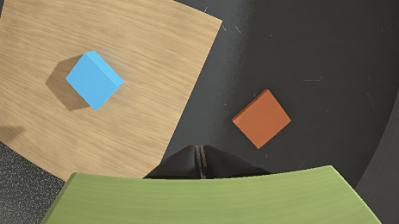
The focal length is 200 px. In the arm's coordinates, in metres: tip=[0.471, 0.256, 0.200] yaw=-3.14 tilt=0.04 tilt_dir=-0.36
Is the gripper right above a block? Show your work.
Block: at (94, 79)
Spot straight below the gripper: (193, 93)
Error right in the picture ≈ -0.116 m
Error up in the picture ≈ 0.022 m
Picture right, in the arm's axes = (cos(yaw), sin(yaw)) = (cos(-3.14), sin(-3.14)) = (-1.000, -0.002)
Picture up, in the arm's axes = (-sin(yaw), cos(yaw)) = (0.002, -1.000)
Move = error right × picture right + error up × picture up = -0.116 × (-1.000, -0.002) + 0.022 × (0.002, -1.000) = (0.116, -0.022) m
New position = tip + move = (0.471, 0.256) + (0.116, -0.022) = (0.587, 0.234) m
Length of the move = √(0.116² + (-0.022)²) = 0.118 m
Lined up (within 0.02 m)? 0.118 ≥ 0.02, so no
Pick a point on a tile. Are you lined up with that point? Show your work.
Tile: at (261, 118)
Spot straight below the gripper: (193, 93)
Error right in the picture ≈ 0.094 m
Error up in the picture ≈ -0.032 m
Picture right, in the arm's axes = (cos(yaw), sin(yaw)) = (cos(-3.14), sin(-3.14)) = (-1.000, -0.002)
Picture up, in the arm's axes = (-sin(yaw), cos(yaw)) = (0.002, -1.000)
Move = error right × picture right + error up × picture up = 0.094 × (-1.000, -0.002) + (-0.032) × (0.002, -1.000) = (-0.094, 0.032) m
New position = tip + move = (0.471, 0.256) + (-0.094, 0.032) = (0.377, 0.288) m
Length of the move = √((-0.094)² + 0.032²) = 0.099 m
Lined up (within 0.02 m)? 0.099 ≥ 0.02, so no
